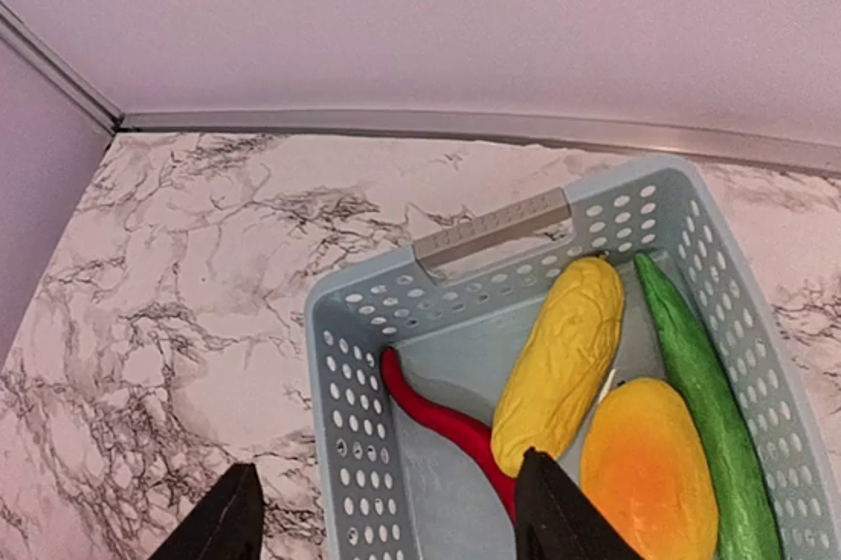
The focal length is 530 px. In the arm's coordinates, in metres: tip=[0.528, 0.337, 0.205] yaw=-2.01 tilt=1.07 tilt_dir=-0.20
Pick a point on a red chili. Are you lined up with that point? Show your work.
Red chili: pixel (469, 434)
Going straight down, the gripper lands at: (533, 494)
Gap right in the image ≈ -0.029 m
Gap up in the image ≈ 0.036 m
Image right, in the arm's axes = (cos(yaw), sin(yaw)) = (cos(-2.01), sin(-2.01)) = (-0.425, -0.905)
Image up, in the arm's axes = (-sin(yaw), cos(yaw)) = (0.905, -0.425)
Move = gap right * image right + gap up * image up = -0.029 * (-0.425, -0.905) + 0.036 * (0.905, -0.425) = (0.045, 0.011) m
Goal = tip + move = (0.528, 0.337) + (0.045, 0.011) = (0.573, 0.348) m
Distance to move = sqrt(0.045^2 + 0.011^2) = 0.046 m
Lined up (within 0.02 m)? 0.046 >= 0.02, so no
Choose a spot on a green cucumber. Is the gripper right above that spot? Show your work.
Green cucumber: pixel (750, 553)
Going straight down, the gripper lands at: (533, 494)
Gap right in the image ≈ 0.108 m
Gap up in the image ≈ -0.050 m
Image right, in the arm's axes = (cos(yaw), sin(yaw)) = (cos(-2.01), sin(-2.01)) = (-0.425, -0.905)
Image up, in the arm's axes = (-sin(yaw), cos(yaw)) = (0.905, -0.425)
Move = gap right * image right + gap up * image up = 0.108 * (-0.425, -0.905) + (-0.050) * (0.905, -0.425) = (-0.091, -0.076) m
Goal = tip + move = (0.528, 0.337) + (-0.091, -0.076) = (0.437, 0.261) m
Distance to move = sqrt((-0.091)^2 + (-0.076)^2) = 0.119 m
Lined up (within 0.02 m)? 0.119 >= 0.02, so no
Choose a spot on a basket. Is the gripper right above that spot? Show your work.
Basket: pixel (414, 518)
Going straight down, the gripper lands at: (533, 494)
Gap right in the image ≈ -0.069 m
Gap up in the image ≈ -0.009 m
Image right, in the arm's axes = (cos(yaw), sin(yaw)) = (cos(-2.01), sin(-2.01)) = (-0.425, -0.905)
Image up, in the arm's axes = (-sin(yaw), cos(yaw)) = (0.905, -0.425)
Move = gap right * image right + gap up * image up = -0.069 * (-0.425, -0.905) + (-0.009) * (0.905, -0.425) = (0.021, 0.066) m
Goal = tip + move = (0.528, 0.337) + (0.021, 0.066) = (0.549, 0.403) m
Distance to move = sqrt(0.021^2 + 0.066^2) = 0.069 m
Lined up (within 0.02 m)? 0.069 >= 0.02, so no
